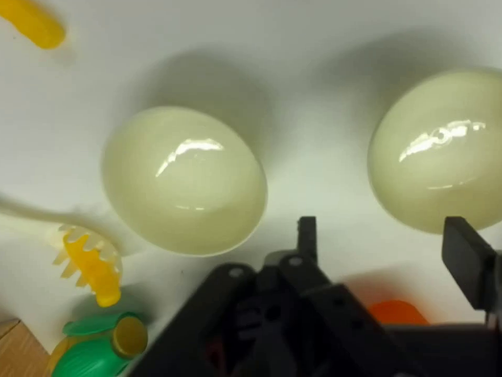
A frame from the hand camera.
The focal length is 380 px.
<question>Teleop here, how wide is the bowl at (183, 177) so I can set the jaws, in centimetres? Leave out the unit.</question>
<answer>8.4</answer>
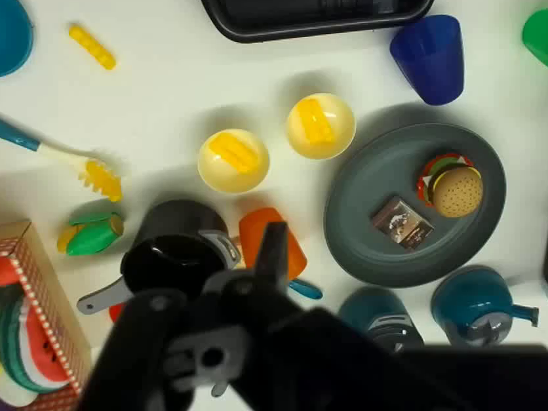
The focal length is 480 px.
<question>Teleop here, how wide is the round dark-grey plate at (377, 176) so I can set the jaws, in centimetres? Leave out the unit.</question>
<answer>25.1</answer>
